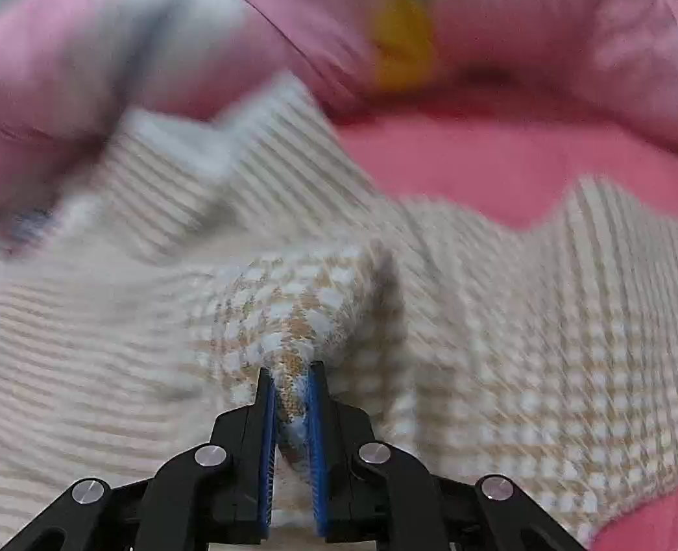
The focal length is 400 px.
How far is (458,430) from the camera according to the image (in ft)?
0.519

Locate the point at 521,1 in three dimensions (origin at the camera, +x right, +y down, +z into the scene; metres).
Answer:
(0.163, -0.229, 0.254)

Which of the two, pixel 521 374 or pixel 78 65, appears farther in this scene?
pixel 78 65

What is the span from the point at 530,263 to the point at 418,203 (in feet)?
0.282

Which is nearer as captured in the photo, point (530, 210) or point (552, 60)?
point (530, 210)

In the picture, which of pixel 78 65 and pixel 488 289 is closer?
pixel 488 289

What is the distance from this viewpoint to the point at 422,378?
0.174m

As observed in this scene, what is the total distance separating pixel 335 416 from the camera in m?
0.090

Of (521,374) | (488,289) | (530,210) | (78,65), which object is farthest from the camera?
(78,65)

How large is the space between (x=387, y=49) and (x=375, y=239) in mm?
193

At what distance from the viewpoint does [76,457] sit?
17.2 cm

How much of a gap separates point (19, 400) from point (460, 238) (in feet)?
1.030

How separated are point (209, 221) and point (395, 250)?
0.140m

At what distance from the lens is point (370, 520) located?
0.064 meters

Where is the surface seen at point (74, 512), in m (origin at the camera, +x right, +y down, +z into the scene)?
(-0.045, 0.042, 0.050)

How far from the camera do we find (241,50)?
30.8 centimetres

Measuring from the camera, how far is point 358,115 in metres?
0.363

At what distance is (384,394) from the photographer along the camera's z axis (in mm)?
165

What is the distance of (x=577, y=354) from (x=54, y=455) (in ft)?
0.935

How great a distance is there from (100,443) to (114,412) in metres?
0.021

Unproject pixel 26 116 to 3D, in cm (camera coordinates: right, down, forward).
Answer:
(-35.5, -19.0, 33.0)

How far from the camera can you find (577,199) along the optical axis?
174mm

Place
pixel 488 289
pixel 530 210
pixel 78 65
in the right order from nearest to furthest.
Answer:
pixel 488 289, pixel 530 210, pixel 78 65
